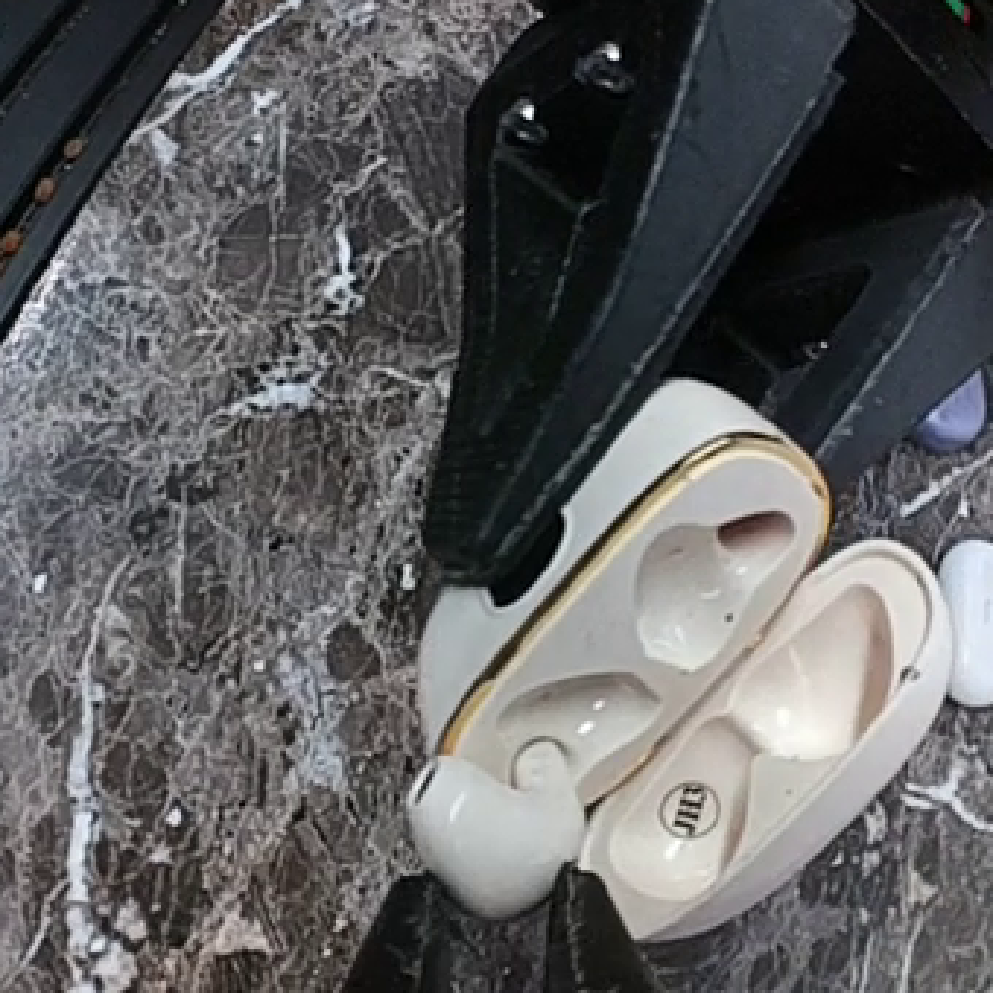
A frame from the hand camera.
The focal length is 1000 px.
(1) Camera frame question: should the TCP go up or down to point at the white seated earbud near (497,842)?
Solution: up
